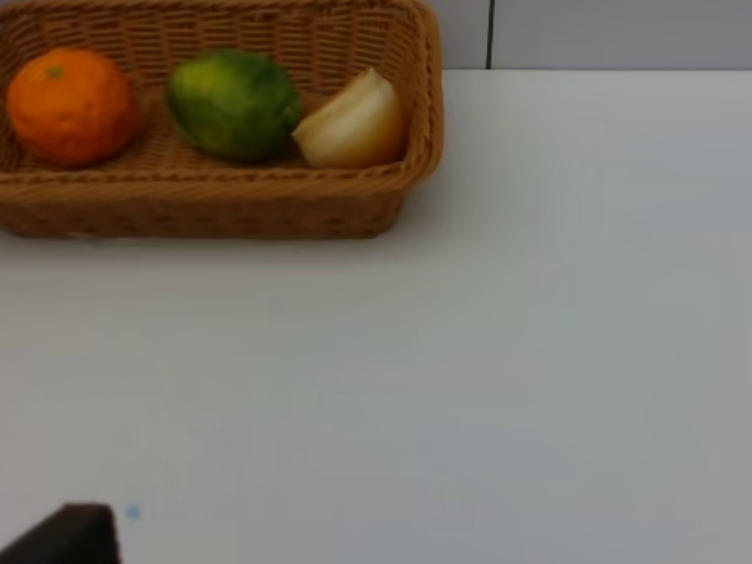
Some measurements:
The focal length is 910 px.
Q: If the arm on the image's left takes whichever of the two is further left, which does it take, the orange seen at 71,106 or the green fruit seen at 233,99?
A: the orange
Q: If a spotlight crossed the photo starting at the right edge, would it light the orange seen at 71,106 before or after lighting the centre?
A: after
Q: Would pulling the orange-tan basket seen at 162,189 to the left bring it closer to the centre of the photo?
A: no
